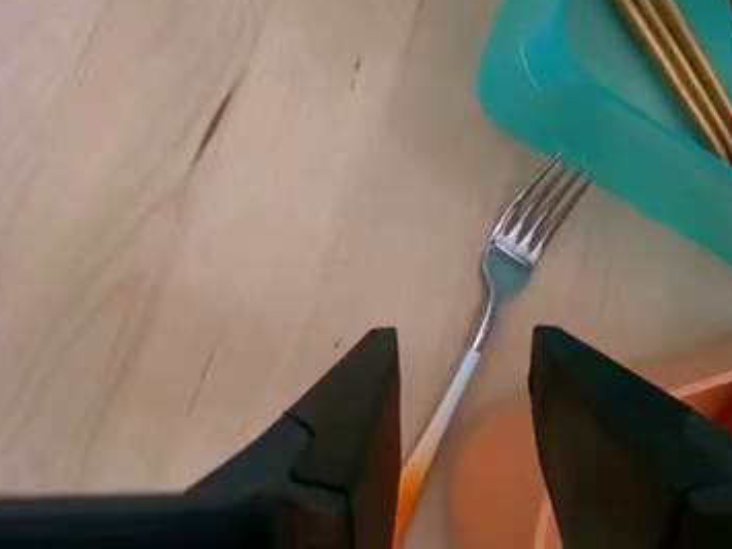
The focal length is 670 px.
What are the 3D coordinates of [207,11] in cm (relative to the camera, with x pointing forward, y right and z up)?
(21.6, -5.1, 8.5)

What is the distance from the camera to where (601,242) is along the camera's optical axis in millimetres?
260

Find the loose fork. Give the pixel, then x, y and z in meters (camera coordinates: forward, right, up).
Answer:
[508,265], at (0.244, 0.052, 0.003)

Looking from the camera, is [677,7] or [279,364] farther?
[677,7]

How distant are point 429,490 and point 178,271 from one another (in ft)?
0.370

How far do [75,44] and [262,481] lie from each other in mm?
184

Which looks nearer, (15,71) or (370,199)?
(15,71)

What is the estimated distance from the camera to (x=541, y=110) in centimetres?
22.3

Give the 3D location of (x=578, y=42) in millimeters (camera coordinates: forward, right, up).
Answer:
(260, 84, 92)

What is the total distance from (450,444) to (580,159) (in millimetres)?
115

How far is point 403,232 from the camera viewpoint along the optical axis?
23.4 cm

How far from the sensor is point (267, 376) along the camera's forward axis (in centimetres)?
21.8

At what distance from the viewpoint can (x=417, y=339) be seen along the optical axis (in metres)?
0.234

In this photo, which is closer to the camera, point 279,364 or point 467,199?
point 279,364

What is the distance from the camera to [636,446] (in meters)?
0.067

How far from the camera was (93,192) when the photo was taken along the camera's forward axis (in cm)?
20.3

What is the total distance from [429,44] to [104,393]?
0.525ft

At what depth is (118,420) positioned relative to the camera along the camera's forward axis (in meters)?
0.204
